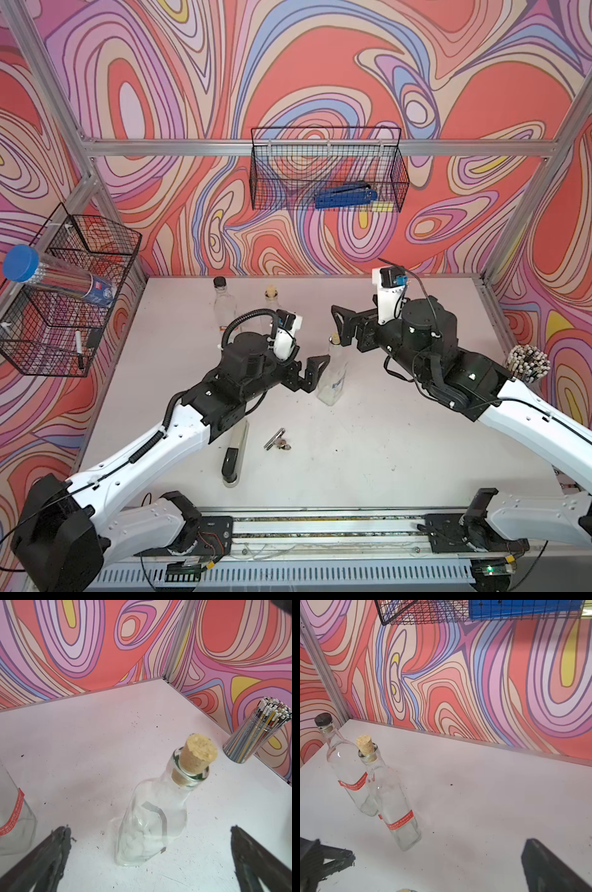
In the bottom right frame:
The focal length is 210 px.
How distant is the black-capped bottle at column 341, row 768 from point column 572, row 642 (millimetres)?
=> 535mm
Tell me the distance from the viewpoint to the black-capped bottle at column 341, row 768. Report lengths in millimetres.
=> 412mm
the depth at point column 513, row 698 (millimetres)?
=> 574mm
Relative to the camera, is point column 371, row 753 nearer than point column 534, row 813?
=> yes
From where this photo was taken, how far away is point column 498, row 825 (millimetres)?
=> 488mm
What depth would a depth sensor at the camera report for point column 572, row 642 (millimetres)?
=> 454mm
